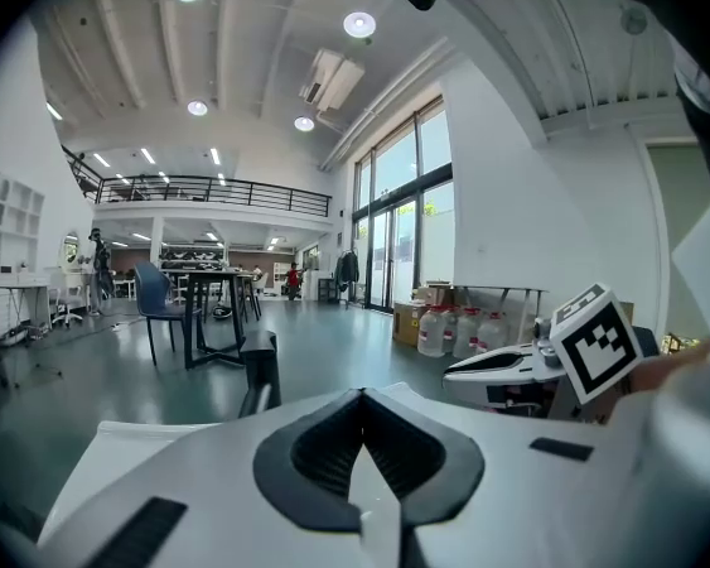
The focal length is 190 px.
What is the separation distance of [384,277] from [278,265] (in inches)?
200.79

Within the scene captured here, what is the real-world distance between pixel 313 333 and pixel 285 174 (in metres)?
5.419

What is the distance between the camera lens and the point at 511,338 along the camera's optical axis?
140.7 centimetres

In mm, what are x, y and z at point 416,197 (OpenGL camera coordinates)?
(1143, 1620, -3317)

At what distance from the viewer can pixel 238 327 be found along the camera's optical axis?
1332 millimetres

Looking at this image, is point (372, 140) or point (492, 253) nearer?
point (492, 253)

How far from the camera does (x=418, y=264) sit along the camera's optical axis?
3.348m

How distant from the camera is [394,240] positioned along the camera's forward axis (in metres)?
3.977

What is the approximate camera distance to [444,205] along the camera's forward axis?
2.906 metres

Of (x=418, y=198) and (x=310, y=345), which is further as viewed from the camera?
(x=418, y=198)

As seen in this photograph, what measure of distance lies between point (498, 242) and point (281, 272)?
288.80 inches

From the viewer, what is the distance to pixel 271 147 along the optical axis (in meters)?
5.183

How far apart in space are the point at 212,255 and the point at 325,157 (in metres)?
4.820

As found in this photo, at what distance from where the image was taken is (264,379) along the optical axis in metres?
0.197

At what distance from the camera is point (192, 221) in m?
4.654

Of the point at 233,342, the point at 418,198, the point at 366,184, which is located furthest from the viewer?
the point at 366,184

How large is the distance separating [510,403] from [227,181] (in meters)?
6.855

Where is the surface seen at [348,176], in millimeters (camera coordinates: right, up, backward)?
(-188, 3172, -5221)

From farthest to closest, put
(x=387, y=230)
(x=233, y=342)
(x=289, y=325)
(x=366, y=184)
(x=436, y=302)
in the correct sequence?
(x=366, y=184)
(x=387, y=230)
(x=289, y=325)
(x=436, y=302)
(x=233, y=342)

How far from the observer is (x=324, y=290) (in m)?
5.873

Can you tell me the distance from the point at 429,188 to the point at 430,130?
127.0cm

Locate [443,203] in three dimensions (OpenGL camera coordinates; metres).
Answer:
(1.475, 1.360, -2.929)

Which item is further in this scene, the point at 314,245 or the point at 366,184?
the point at 314,245
